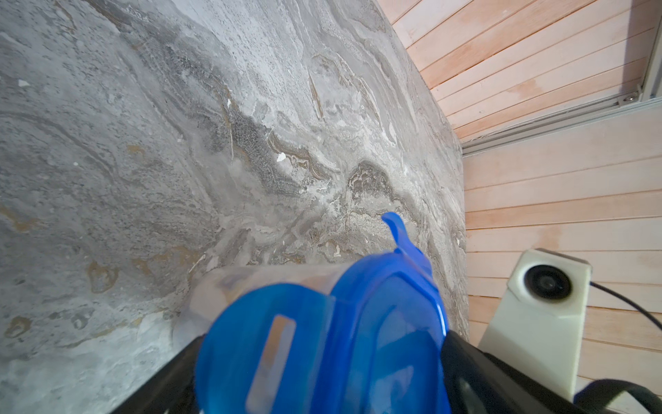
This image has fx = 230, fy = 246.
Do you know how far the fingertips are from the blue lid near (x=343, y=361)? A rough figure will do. ~2 centimetres
